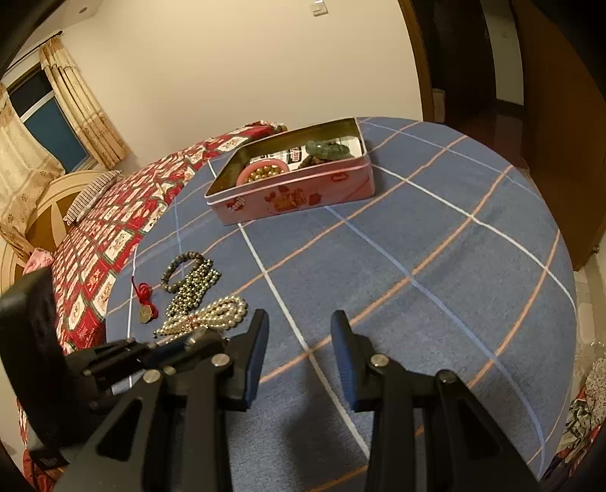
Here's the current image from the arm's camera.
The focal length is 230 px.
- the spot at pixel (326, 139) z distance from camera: 32.7 cm
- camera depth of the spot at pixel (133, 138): 167.4 cm
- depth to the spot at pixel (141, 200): 51.6 cm
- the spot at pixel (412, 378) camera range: 6.9 cm
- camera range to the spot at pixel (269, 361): 15.4 cm
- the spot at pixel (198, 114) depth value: 153.4 cm
